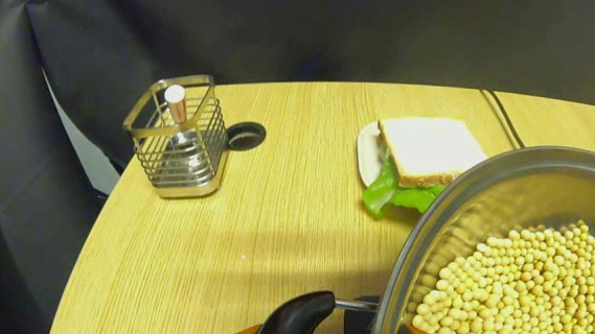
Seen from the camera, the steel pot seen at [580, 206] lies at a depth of 17.0 cm.
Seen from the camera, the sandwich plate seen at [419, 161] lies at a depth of 31.4 cm.
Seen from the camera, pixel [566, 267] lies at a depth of 16.0 cm.
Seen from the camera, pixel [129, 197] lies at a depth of 35.4 cm.
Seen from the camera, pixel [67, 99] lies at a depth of 57.4 cm.
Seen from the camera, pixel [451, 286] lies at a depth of 16.4 cm.
